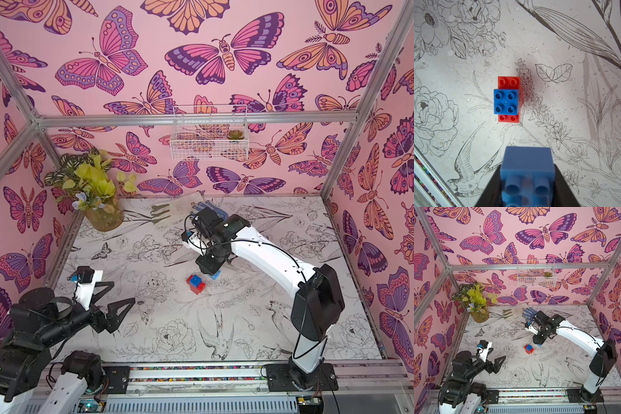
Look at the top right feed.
Input: how far from the long blue brick at x=528, y=160 are the gripper tips right now
In centimeters, please.
Output: 2.2 cm.
